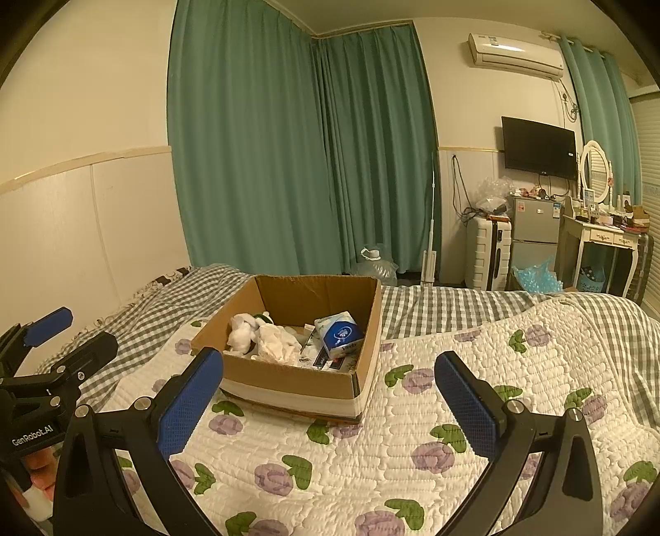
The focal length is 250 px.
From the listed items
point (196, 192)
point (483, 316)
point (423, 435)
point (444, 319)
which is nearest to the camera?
point (423, 435)

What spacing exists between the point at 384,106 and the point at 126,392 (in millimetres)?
2267

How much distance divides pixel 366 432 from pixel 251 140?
1318 millimetres

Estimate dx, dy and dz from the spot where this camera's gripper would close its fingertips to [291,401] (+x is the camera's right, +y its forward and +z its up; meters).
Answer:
(-0.044, 0.131, -0.105)

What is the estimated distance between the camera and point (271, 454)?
235 millimetres

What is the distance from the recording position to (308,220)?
1.717m

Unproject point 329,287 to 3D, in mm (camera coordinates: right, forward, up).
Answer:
(0, 386, -18)

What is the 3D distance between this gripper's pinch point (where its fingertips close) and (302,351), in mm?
203

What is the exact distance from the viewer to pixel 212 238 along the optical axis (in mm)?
990

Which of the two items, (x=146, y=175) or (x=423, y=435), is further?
(x=146, y=175)

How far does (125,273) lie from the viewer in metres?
0.581

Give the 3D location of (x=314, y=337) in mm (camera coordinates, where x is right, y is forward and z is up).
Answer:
(-21, 340, -83)

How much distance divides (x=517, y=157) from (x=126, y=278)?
2.331m

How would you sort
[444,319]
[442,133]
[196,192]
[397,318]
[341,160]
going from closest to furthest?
[444,319] → [397,318] → [196,192] → [442,133] → [341,160]

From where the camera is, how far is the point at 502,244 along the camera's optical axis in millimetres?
1353

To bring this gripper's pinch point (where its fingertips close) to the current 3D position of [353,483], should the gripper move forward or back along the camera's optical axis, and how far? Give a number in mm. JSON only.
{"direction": "forward", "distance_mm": 66}

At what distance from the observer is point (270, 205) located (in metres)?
1.331

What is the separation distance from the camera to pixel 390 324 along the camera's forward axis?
429mm

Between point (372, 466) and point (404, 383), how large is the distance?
0.121 m

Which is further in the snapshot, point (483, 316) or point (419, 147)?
point (419, 147)

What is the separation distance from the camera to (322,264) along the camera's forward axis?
195.0cm

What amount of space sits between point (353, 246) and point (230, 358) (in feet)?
6.725

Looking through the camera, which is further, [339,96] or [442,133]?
[339,96]

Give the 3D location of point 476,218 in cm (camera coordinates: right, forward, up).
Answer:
(95.7, 143.2, 38.0)

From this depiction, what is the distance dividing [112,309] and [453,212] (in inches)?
83.34

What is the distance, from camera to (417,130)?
1696mm

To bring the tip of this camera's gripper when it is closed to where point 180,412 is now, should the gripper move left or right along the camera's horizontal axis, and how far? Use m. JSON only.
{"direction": "left", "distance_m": 0.050}
